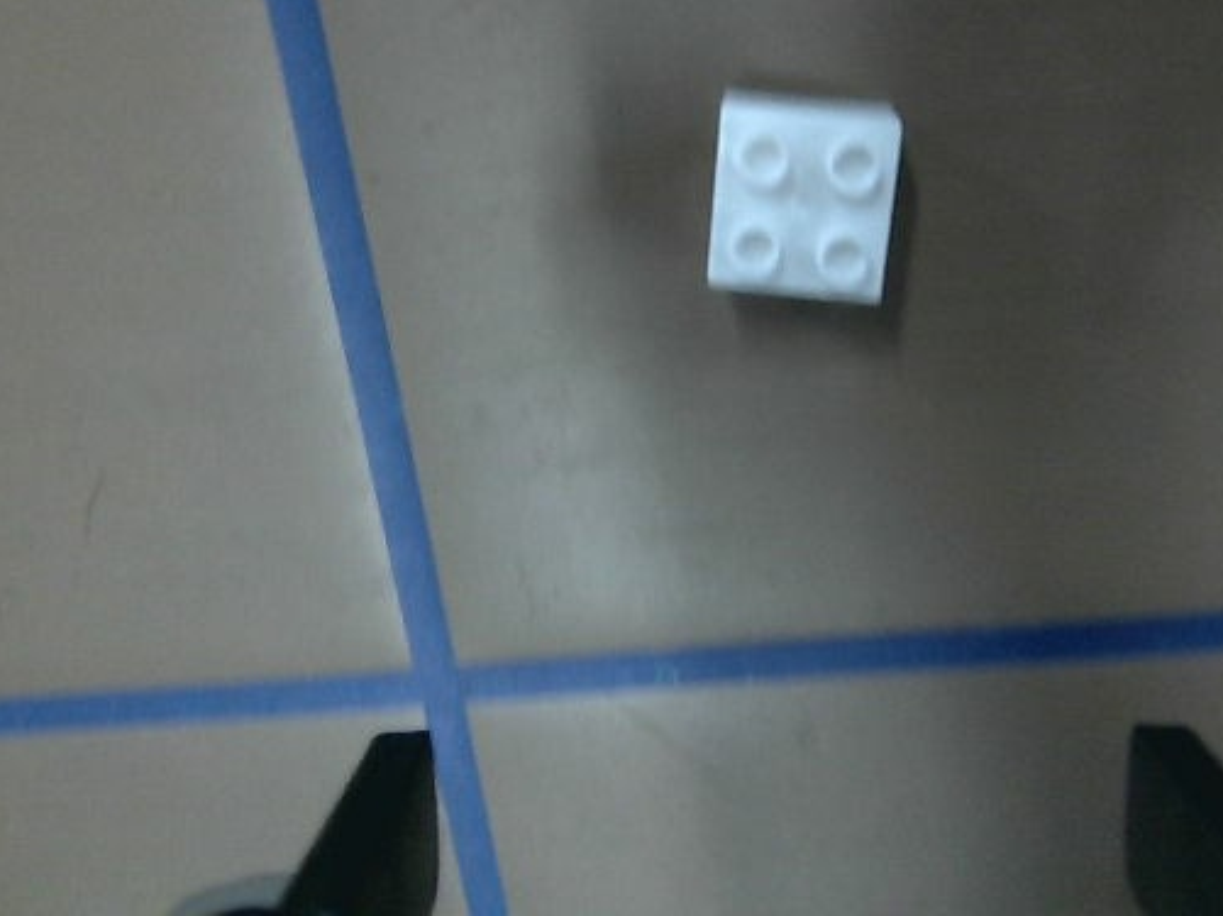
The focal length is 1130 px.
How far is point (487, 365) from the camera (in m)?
0.238
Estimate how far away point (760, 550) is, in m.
0.247
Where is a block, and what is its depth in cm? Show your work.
Position in the image: (804, 164)
Opposite edges: (716, 189), (891, 205)
Size in the image = sqrt((891 - 716)**2 + (205 - 189)**2) = 176 px
Physical size ~ 3.2 cm
Distance from the camera = focal length * physical size / size in the image = 1130 * 3.2 / 176 = 20.5 cm
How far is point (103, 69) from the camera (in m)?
0.222
